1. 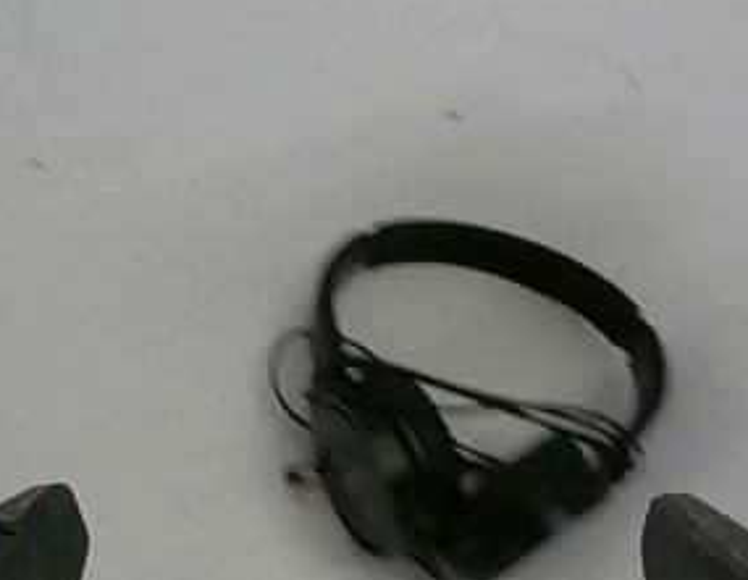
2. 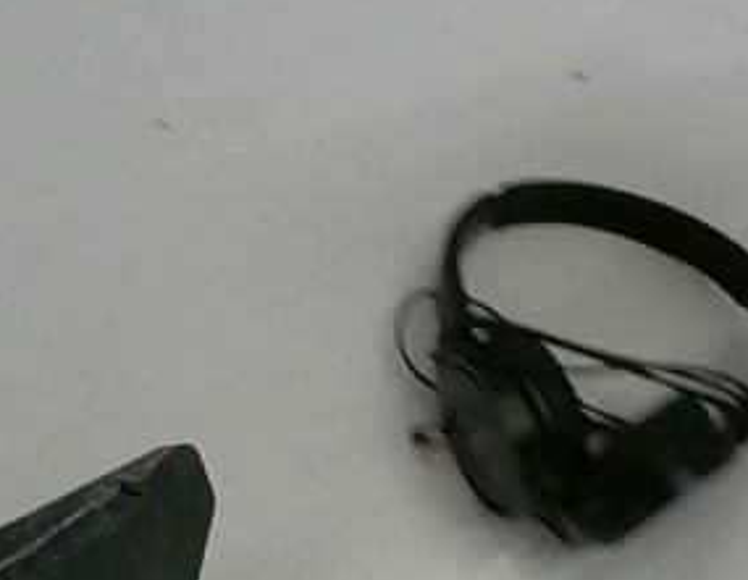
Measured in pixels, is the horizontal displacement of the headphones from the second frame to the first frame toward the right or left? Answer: Left
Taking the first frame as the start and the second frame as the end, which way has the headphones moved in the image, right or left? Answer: Right
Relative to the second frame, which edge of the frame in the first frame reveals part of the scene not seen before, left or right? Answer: Right
